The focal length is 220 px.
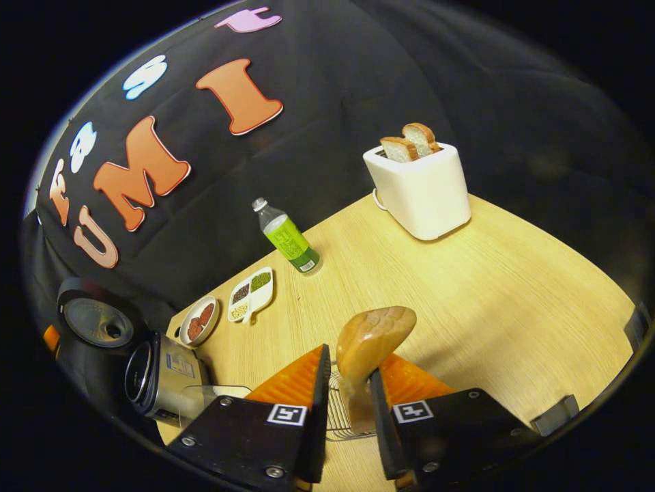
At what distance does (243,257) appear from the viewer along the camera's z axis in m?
0.73

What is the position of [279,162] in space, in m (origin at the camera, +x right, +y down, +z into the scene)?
(-0.142, -0.274, 0.580)

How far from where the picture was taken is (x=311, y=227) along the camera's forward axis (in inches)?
28.13

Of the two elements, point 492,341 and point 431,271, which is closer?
point 492,341

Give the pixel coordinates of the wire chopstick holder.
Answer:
(340, 413)

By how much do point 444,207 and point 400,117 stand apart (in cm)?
45.4

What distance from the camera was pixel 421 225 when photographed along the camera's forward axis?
336mm

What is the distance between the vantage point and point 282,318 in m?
0.41

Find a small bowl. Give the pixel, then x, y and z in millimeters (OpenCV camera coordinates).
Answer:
(200,321), at (-395, 258, 553)

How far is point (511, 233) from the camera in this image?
0.877 feet

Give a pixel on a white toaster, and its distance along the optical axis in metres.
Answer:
(422, 185), 0.284 metres

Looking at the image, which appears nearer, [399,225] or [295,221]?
[399,225]

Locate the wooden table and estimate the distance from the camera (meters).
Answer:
[518, 300], 0.189 meters

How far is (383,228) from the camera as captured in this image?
1.559 ft

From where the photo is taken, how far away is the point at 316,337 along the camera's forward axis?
33.0cm

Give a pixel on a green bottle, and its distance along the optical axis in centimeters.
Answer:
(288, 239), 42.5 centimeters

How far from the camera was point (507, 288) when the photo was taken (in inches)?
8.34

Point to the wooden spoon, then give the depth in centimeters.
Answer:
(376, 335), 9.8 centimeters

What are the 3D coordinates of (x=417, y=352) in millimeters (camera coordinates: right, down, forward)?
(110, 149, 223)

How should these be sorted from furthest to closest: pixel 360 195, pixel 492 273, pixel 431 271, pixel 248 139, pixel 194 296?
pixel 194 296 > pixel 360 195 > pixel 248 139 > pixel 431 271 > pixel 492 273

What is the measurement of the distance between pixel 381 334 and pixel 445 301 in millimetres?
212

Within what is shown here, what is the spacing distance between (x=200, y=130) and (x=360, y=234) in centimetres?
57.5

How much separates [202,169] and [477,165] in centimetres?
88.9
